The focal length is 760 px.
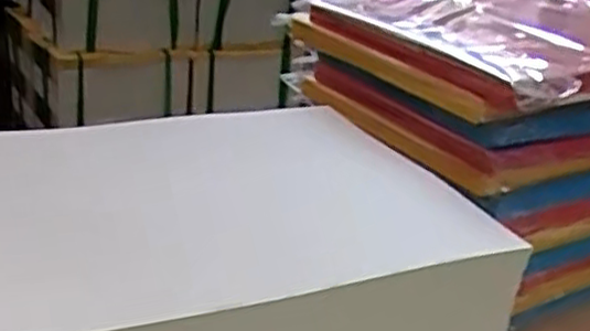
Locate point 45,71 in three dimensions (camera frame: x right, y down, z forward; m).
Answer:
(-0.737, -0.279, 2.253)

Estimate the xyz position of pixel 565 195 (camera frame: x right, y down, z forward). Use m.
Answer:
(0.245, 0.028, 0.704)

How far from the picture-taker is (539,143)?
655 millimetres

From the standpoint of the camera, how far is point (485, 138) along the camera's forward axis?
2.065 feet

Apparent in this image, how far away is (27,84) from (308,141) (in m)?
1.988

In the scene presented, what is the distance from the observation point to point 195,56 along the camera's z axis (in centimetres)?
202.8

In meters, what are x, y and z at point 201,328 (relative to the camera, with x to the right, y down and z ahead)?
(-0.050, 0.086, 0.399)

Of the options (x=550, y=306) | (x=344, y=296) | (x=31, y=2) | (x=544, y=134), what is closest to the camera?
(x=344, y=296)

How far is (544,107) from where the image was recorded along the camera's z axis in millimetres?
608

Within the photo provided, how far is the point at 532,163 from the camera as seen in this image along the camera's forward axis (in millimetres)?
661

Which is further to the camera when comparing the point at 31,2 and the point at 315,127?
the point at 31,2

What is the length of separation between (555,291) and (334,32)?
32.5 cm

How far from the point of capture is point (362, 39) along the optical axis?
0.750m

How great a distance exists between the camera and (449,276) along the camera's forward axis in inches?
18.31

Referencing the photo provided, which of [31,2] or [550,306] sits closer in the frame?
[550,306]

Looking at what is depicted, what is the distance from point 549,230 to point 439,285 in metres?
0.252

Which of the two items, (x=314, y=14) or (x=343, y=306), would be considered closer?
(x=343, y=306)

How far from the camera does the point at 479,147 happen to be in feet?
2.065

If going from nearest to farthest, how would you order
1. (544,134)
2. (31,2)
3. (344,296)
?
(344,296)
(544,134)
(31,2)

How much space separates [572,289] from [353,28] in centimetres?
33.1

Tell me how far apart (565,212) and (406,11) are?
0.861 ft

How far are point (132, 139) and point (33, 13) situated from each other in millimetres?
1986

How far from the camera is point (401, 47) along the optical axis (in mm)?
732
